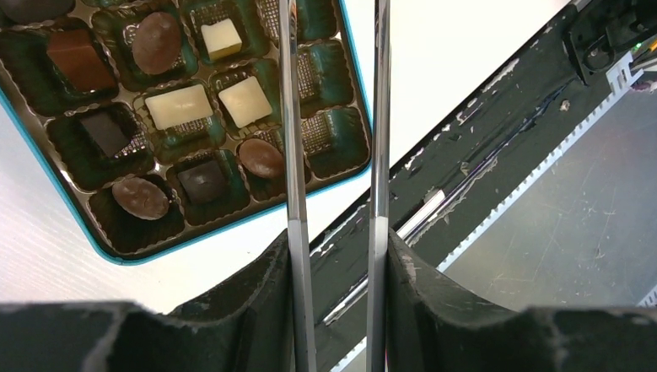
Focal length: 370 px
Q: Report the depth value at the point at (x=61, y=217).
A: 25.2cm
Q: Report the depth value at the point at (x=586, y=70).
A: 35.4cm
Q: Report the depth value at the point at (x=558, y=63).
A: 34.8cm
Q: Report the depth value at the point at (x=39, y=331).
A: 3.4cm
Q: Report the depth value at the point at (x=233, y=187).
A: 25.7cm
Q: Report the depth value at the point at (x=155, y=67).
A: 22.2cm
